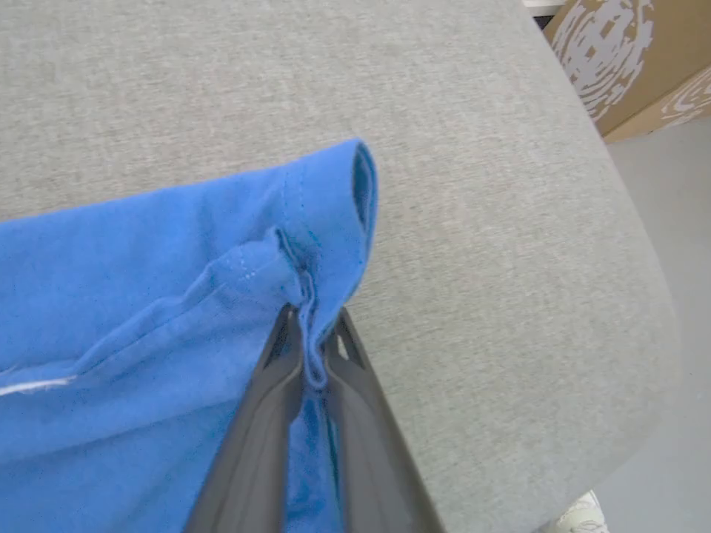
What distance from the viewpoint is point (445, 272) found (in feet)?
0.561

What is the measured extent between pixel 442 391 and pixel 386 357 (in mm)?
28

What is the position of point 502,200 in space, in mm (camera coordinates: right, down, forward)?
(72, -33, 191)

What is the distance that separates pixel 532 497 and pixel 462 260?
0.346 feet

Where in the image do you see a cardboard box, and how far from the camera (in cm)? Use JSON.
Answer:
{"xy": [657, 52], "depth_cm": 55.9}

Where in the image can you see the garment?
(87, 319)

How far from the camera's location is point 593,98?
66.2cm

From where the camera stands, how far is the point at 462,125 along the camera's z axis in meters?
0.196

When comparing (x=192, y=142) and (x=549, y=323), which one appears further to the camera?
(x=549, y=323)

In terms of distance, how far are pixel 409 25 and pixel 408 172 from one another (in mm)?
95

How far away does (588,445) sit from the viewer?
0.178 meters

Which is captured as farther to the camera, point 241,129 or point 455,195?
point 455,195

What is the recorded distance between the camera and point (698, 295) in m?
0.717

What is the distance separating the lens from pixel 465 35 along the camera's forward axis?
219 millimetres

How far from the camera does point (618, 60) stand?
61.1 centimetres

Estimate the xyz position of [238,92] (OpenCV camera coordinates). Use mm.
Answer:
(-53, -79, 161)

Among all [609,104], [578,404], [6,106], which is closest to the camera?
[6,106]

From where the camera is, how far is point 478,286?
17.5 cm

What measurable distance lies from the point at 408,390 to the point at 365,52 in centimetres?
16.7
